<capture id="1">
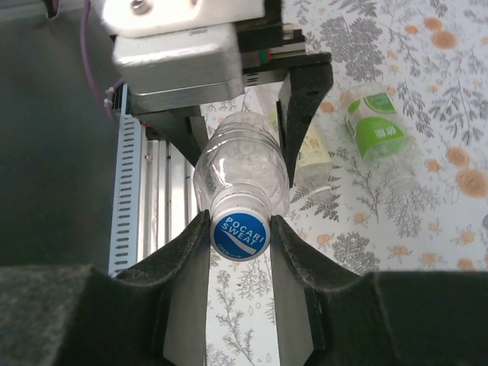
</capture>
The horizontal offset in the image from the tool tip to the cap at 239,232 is 0.1 cm to the left.
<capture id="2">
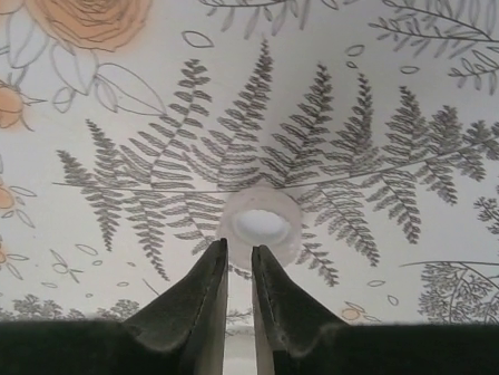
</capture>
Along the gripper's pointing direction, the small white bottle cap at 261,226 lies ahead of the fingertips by 1.6 cm.
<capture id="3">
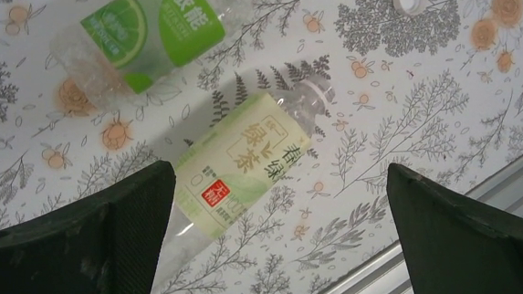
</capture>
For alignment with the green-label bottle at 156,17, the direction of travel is left.
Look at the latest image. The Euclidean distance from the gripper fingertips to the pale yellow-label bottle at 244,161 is 9.6 cm.
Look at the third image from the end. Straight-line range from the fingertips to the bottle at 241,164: 3.9 cm.
